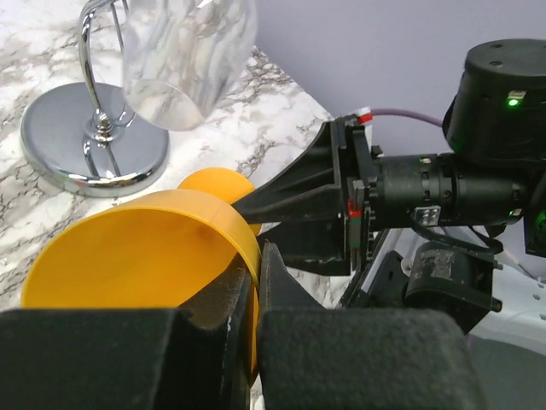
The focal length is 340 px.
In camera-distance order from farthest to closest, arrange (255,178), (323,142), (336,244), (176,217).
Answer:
(255,178), (323,142), (336,244), (176,217)

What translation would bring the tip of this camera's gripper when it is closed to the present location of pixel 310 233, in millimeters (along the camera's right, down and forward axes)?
(33, 0, 107)

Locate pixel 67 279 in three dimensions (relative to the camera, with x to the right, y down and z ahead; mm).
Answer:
(-77, 26, 122)

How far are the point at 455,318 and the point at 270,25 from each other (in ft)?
1.788

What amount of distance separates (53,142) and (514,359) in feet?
2.173

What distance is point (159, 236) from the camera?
0.149 m

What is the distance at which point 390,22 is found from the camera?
49.8 centimetres

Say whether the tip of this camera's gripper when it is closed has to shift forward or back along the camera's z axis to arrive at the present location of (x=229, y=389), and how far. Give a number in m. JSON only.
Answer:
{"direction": "back", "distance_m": 0.083}

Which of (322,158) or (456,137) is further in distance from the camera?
(322,158)

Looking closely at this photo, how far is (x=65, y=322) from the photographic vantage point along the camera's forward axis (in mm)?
33

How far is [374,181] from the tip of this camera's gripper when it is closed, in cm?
10.7

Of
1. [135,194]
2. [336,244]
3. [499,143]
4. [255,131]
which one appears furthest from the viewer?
[255,131]

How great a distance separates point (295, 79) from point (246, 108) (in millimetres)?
166

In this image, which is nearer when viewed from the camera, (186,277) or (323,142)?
(186,277)

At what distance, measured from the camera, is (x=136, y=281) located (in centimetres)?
14.7

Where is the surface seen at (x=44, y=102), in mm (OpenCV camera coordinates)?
(-244, -112, 349)

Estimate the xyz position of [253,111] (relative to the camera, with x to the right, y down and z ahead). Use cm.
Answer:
(-3.4, -14.9, 51.1)

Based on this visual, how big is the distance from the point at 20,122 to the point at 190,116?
260mm

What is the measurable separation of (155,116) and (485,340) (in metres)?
0.535

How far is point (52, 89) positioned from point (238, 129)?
8.84 inches

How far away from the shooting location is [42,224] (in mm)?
312

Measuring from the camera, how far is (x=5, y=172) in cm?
31.9

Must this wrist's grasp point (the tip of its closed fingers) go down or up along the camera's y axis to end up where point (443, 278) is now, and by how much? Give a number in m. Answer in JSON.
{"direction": "down", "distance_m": 0.047}

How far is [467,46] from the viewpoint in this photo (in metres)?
0.467

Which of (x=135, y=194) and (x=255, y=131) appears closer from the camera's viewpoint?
(x=135, y=194)

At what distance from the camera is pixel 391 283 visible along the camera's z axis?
44.8 cm

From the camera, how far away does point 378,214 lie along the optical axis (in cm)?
24.5
